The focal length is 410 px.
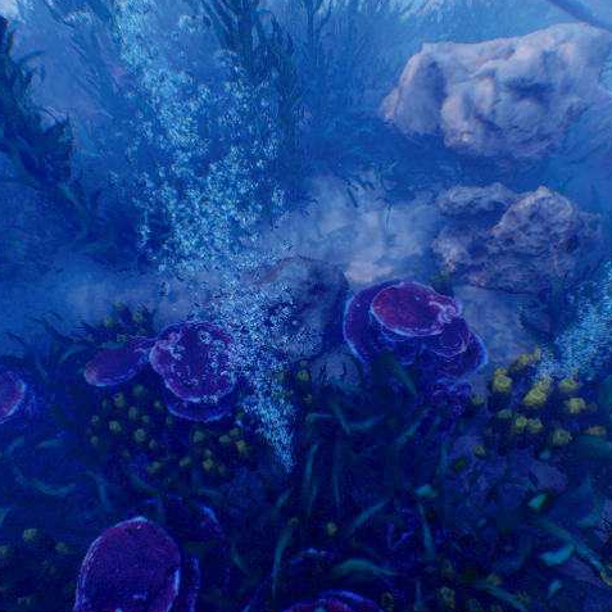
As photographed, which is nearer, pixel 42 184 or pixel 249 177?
pixel 42 184

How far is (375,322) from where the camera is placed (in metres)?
5.60

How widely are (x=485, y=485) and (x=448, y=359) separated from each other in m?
1.56

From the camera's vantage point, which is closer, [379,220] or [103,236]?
[103,236]

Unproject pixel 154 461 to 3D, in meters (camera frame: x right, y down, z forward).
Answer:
(-1.73, 1.78, 4.56)

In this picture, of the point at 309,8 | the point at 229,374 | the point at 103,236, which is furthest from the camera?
the point at 309,8

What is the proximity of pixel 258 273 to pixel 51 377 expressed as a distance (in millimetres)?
3277

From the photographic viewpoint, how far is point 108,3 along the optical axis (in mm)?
6706

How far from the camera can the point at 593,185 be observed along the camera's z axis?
7877 millimetres

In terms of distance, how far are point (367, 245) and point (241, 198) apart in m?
2.43

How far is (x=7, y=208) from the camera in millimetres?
6979

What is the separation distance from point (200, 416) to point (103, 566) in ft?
6.06

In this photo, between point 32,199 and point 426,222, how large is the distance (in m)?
7.07

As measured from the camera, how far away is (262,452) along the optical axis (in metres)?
4.50

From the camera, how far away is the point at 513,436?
13.9 feet

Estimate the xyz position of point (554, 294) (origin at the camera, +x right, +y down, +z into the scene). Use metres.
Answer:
(3.10, -0.13, 5.26)

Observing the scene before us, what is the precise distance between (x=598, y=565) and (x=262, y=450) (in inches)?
127

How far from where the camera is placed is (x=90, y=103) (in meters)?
9.78

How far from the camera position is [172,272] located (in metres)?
6.85

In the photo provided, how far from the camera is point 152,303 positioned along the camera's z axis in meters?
6.61

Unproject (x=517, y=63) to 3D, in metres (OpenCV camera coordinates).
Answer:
(3.14, -3.60, 6.39)

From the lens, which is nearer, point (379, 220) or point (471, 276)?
point (471, 276)

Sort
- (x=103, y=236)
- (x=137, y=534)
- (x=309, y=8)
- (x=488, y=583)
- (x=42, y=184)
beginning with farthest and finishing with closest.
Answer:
(x=309, y=8) > (x=103, y=236) > (x=42, y=184) > (x=137, y=534) > (x=488, y=583)
